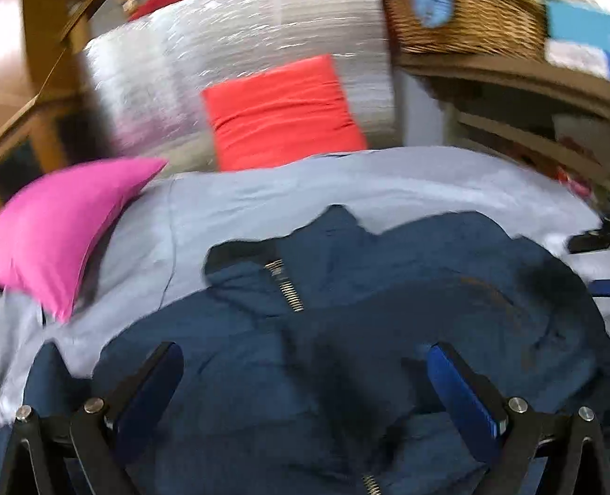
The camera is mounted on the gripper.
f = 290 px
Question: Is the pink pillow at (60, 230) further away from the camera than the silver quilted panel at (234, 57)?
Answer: No

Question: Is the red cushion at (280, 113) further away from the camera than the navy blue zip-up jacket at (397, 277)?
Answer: Yes

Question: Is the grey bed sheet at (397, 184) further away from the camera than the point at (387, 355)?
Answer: Yes

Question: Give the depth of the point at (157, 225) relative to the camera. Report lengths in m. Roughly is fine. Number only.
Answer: 0.47

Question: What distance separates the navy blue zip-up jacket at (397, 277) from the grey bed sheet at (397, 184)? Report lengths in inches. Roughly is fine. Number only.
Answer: 10

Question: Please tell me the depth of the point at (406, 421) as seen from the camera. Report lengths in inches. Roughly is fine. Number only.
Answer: 6

